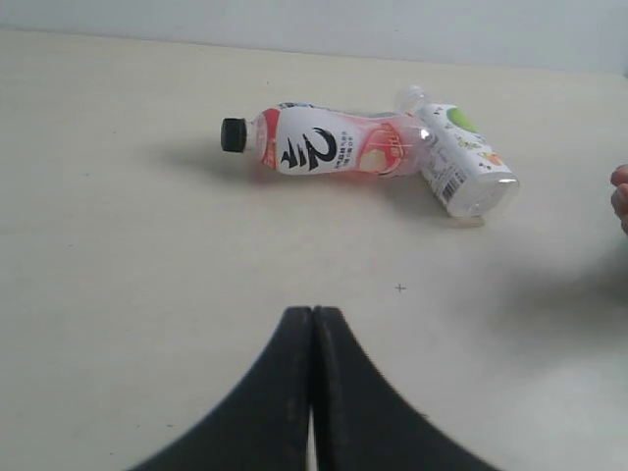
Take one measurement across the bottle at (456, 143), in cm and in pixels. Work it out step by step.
Physical span ≈ 7.1 cm
Edge pixels: (421, 171), (476, 128)
Apparent span = √((476 − 421)² + (171 − 128)²) = 70 px
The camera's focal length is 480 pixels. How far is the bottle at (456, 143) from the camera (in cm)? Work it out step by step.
Distance from the camera = focal length × physical span ÷ apparent span = 480 × 7.1 ÷ 70 = 48.7 cm
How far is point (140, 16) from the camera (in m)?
0.55
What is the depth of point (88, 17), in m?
0.54
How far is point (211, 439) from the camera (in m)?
0.07
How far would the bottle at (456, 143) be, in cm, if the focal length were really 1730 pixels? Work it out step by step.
Distance from the camera = focal length × physical span ÷ apparent span = 1730 × 7.1 ÷ 70 = 175.5 cm
